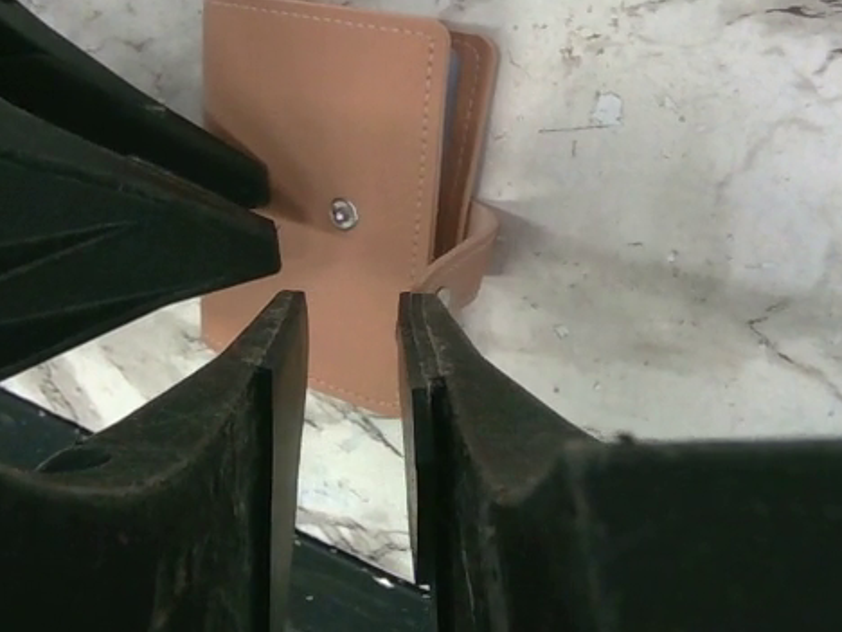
[INFO] the leather cover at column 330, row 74 lateral offset from jaws: 7 millimeters to the left
[INFO] the leather cover z distance from camera: 187 millimeters
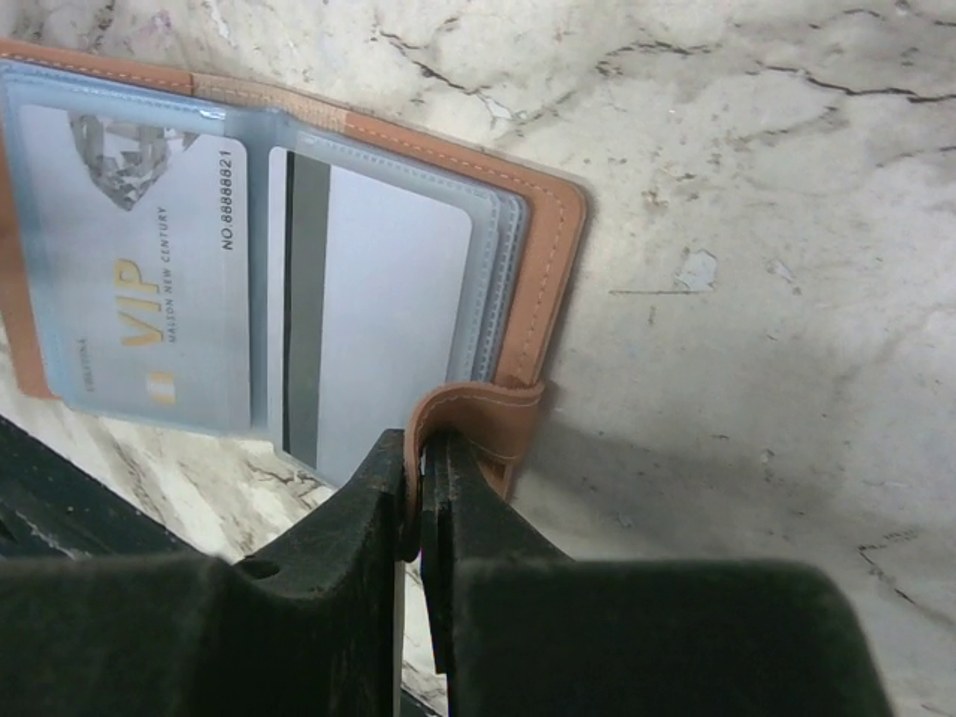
[INFO] the leather cover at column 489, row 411 lateral offset from jaws: 15 millimeters to the right
[INFO] the leather cover z distance from camera: 139 millimeters
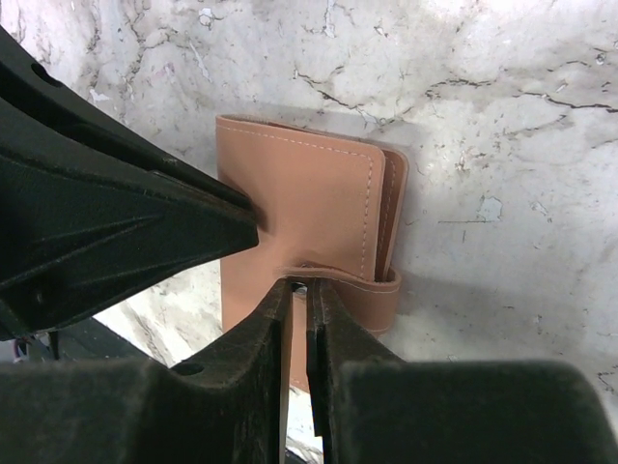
[INFO] the leather cover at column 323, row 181 lateral offset from jaws: 7 millimeters to the right
[INFO] the leather cover z distance from camera: 137 millimeters
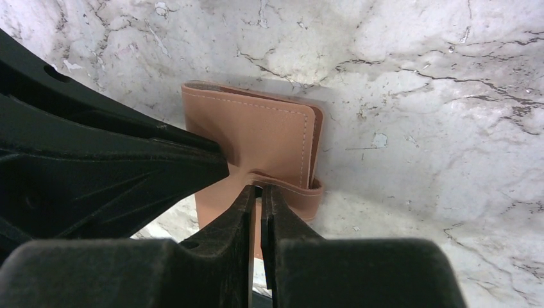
[INFO] the leather cover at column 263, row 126 lateral offset from jaws: 2 millimeters to the right
[INFO] the leather cover z distance from camera: 136 millimeters
